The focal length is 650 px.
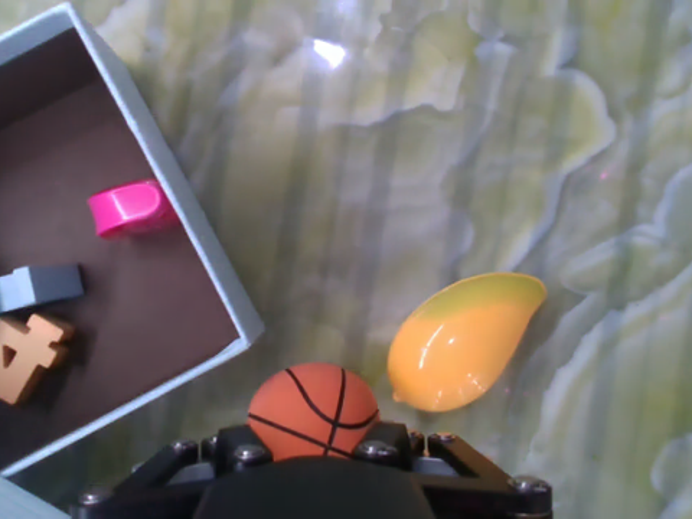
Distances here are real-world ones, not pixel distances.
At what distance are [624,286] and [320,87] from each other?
6.93 inches

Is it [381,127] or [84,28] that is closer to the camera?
[84,28]

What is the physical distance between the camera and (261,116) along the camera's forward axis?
31.4cm

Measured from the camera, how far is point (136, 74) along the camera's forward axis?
312 mm

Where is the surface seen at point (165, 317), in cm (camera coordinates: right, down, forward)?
(-8.6, 2.8, 30.8)

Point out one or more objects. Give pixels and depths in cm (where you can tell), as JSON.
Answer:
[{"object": "orange toy basketball", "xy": [313, 411]}, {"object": "yellow-orange mango toy", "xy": [462, 342], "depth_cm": 28.4}, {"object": "grey block", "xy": [26, 289], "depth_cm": 27.4}]

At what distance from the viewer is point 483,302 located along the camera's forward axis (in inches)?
11.33

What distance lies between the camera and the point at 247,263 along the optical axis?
31.3 cm

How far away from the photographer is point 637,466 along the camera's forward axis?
0.320 metres

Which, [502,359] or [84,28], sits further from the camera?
[502,359]

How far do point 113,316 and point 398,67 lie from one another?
183mm

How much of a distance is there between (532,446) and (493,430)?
2.0 cm

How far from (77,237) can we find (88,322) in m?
0.041

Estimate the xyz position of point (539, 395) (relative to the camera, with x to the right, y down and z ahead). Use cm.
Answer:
(9.3, 6.5, 31.8)

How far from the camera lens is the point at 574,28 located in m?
0.323

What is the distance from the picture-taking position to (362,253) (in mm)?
315

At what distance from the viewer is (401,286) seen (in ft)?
1.036

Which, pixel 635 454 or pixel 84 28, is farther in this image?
pixel 635 454
